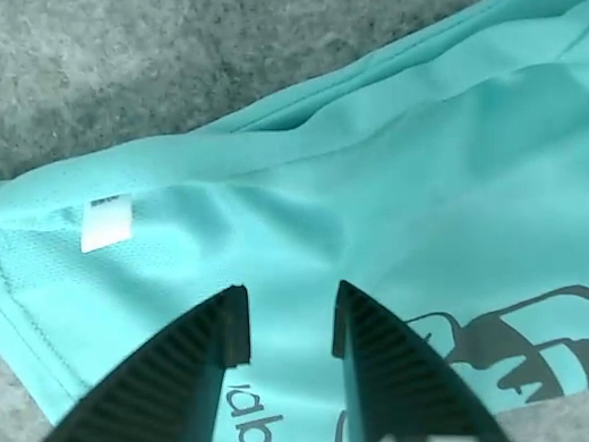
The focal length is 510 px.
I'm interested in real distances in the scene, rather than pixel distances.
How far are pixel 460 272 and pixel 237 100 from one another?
3.48 inches

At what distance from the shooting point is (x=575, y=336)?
17.7cm

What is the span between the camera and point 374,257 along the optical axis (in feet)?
0.501

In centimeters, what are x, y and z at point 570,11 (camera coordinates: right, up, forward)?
(6.7, 5.1, 12.7)

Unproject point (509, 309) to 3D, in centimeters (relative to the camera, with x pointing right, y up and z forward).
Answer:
(7.1, -3.0, 17.3)

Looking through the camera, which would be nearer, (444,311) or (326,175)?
(326,175)

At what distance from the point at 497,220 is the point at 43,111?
135mm

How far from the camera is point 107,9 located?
13.1 cm

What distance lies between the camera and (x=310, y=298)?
16.0 centimetres

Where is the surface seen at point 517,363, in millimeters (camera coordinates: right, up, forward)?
(78, -50, 183)

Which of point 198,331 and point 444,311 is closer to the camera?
point 198,331

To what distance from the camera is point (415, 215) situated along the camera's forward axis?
5.82 inches

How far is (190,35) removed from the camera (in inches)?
5.34

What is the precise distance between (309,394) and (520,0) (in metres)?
0.140

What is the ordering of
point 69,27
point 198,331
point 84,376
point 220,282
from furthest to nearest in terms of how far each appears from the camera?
point 84,376 > point 220,282 > point 69,27 > point 198,331

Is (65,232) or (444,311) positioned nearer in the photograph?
(65,232)

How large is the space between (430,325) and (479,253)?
3.0 centimetres

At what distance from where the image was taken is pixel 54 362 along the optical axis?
0.170 metres

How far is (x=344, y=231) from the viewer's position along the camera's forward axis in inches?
5.78

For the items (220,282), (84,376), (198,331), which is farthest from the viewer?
(84,376)

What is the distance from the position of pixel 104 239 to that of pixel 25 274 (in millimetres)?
44

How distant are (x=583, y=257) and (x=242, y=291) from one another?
111mm

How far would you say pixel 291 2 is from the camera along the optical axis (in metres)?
0.134
